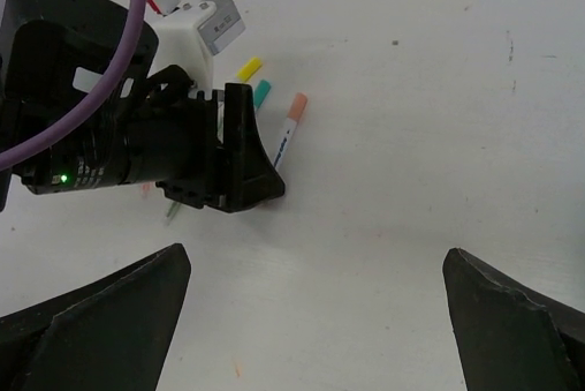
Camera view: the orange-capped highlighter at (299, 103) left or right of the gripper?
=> Left.
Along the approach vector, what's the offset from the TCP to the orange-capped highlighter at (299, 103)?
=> 11.6 in.
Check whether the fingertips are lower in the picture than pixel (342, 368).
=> No.
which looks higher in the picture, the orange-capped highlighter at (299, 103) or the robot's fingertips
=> The orange-capped highlighter at (299, 103).
